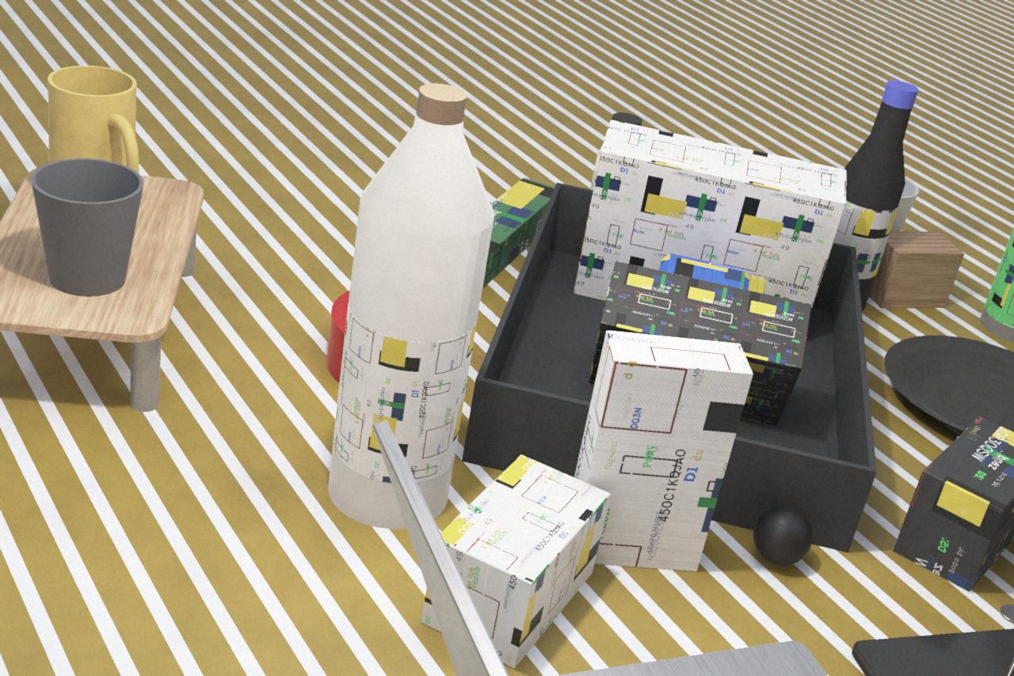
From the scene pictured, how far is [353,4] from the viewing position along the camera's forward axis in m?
2.019

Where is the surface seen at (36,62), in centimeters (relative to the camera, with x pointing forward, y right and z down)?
(163.2, -56.0, -32.8)

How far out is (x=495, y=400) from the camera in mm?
1027

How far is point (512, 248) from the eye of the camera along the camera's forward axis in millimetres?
1353

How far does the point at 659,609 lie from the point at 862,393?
27.6 cm

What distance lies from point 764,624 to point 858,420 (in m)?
0.219

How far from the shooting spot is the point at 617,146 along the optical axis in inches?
48.70

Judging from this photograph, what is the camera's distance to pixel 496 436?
1.042 meters

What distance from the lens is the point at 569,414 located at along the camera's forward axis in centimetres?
102.1

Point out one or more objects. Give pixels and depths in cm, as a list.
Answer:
- block [916,271]: 139.3 cm

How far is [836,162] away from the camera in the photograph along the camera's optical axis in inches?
69.15

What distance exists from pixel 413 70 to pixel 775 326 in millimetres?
852

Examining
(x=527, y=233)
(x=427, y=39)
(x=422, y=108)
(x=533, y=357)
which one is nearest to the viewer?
(x=422, y=108)

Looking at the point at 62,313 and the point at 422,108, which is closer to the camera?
the point at 422,108

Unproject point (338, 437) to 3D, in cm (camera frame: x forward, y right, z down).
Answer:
(96.4, -11.8, 7.0)

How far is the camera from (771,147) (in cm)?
176.7

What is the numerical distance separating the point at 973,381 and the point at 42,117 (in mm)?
1007

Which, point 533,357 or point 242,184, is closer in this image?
point 533,357
